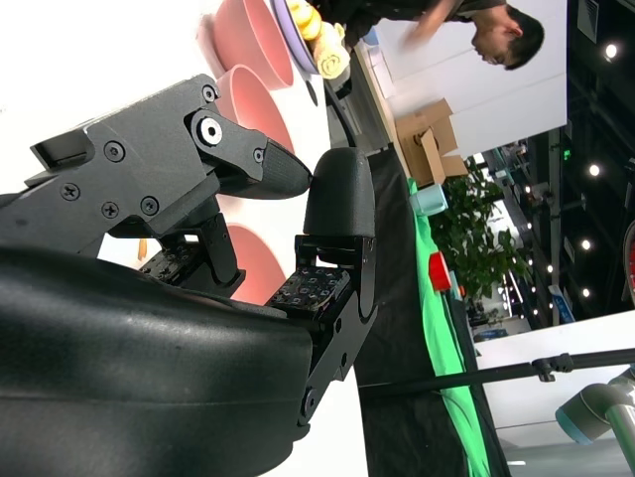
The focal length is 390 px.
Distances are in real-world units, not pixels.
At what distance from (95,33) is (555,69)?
242.1 centimetres

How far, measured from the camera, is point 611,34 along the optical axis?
10.588ft

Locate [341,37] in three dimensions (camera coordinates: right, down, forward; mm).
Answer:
(44, -418, 798)

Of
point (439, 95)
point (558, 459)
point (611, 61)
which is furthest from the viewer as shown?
point (611, 61)

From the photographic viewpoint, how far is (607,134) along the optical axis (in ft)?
12.308

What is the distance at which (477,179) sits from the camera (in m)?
3.997

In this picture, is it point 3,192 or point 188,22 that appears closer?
point 3,192

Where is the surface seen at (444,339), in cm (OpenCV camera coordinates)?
(27.3, 21.7, 86.2)

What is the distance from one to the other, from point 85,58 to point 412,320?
77.9 centimetres

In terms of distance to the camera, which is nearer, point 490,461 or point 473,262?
point 490,461

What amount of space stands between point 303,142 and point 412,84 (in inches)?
66.13

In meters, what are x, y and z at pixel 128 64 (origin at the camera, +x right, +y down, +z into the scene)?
(-0.144, -0.133, 0.292)

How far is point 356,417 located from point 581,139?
475.3cm

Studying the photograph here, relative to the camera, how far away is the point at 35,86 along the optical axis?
0.679 ft

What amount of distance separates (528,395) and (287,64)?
1749 mm

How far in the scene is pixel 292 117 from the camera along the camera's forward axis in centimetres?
64.2

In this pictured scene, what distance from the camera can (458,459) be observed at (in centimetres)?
72.4

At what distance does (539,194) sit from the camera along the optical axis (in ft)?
14.936

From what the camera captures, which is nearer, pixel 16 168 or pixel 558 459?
pixel 16 168

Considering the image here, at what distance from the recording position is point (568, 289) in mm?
4980

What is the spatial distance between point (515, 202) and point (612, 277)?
1.481 metres

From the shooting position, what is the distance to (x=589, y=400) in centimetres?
110.4

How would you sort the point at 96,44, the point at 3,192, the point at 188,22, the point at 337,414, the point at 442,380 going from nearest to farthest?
the point at 3,192
the point at 96,44
the point at 188,22
the point at 337,414
the point at 442,380
